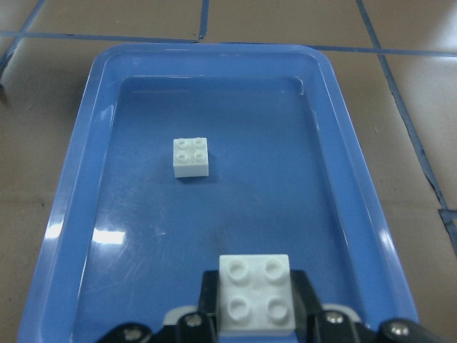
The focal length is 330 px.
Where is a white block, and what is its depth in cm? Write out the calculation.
Location: (189, 150)
Opposite edges: (189, 139), (191, 176)
Size in the image = sqrt((191 - 189)^2 + (176 - 139)^2) = 37 px
Physical size: about 3.6 cm
Depth = focal length * physical size / size in the image = 330 * 3.6 / 37 = 32.1 cm
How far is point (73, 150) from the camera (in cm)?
29.6
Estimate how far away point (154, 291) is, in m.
0.26
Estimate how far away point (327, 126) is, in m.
0.34
